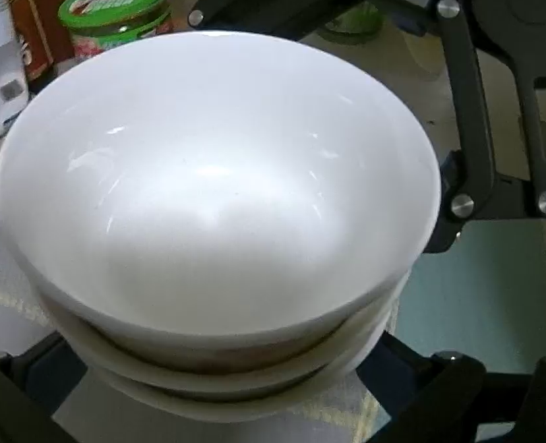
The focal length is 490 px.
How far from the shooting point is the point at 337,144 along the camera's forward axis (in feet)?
0.492

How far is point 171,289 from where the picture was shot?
0.140m

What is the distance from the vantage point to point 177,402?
9.9cm

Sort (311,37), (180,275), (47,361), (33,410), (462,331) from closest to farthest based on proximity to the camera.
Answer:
1. (33,410)
2. (47,361)
3. (180,275)
4. (462,331)
5. (311,37)

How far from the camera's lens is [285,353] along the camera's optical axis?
0.090m

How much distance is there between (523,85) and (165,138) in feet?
0.373

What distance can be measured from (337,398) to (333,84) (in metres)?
0.153

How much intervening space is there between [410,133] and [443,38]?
0.040 m

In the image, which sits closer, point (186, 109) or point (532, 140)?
point (532, 140)

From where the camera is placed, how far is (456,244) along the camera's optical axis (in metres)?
0.291

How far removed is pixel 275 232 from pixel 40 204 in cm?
7.3

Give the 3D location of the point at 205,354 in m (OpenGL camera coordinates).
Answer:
(-0.012, -0.024, -0.084)

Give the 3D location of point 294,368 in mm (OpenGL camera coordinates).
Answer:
(4, -28, -91)

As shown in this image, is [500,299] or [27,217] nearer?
[27,217]

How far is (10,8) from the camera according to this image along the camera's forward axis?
1.157ft

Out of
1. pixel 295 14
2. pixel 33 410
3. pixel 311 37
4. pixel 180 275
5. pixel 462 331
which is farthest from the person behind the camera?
pixel 311 37

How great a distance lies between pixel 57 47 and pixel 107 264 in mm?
396

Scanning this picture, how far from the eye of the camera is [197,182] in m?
0.162

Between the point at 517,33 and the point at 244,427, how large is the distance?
0.200m

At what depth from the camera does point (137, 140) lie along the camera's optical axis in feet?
0.498

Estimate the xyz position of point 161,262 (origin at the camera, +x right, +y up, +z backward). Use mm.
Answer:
(-34, -13, -146)

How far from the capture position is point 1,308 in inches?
10.44

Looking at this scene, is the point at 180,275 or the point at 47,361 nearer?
the point at 47,361
